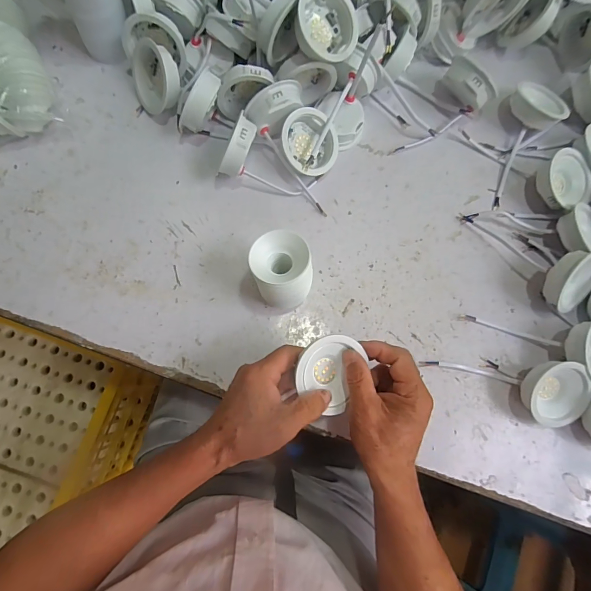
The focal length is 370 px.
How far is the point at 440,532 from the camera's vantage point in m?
1.073

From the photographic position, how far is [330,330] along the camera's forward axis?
41.0 cm

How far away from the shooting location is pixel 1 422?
0.980 m

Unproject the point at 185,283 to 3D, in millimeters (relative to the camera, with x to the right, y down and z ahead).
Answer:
(-125, -13, 411)

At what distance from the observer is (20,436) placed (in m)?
0.976

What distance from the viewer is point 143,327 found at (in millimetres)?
395

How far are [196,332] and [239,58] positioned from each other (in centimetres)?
34.5

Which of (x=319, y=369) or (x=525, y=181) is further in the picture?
(x=525, y=181)

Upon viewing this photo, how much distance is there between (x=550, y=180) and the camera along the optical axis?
45.5 centimetres

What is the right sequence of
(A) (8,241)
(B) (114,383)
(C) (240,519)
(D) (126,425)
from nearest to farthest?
1. (C) (240,519)
2. (A) (8,241)
3. (B) (114,383)
4. (D) (126,425)

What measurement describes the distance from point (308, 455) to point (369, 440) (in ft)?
0.799

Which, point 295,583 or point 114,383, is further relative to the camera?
point 114,383

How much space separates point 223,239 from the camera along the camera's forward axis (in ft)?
1.401

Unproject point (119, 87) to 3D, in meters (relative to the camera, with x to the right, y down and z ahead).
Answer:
(-0.220, -0.259, 0.463)

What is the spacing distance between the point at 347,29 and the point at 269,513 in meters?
0.505

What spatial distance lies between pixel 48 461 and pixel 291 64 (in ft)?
3.794

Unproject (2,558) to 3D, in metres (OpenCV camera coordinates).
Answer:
(-0.217, 0.195, 0.252)

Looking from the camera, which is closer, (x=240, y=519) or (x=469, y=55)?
(x=240, y=519)

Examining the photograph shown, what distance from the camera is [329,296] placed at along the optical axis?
1.380ft

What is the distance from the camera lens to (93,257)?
1.347ft

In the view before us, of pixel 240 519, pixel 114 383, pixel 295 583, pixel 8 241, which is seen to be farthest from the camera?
pixel 114 383

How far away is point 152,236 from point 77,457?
0.486 metres

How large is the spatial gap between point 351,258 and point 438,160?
17.2 centimetres
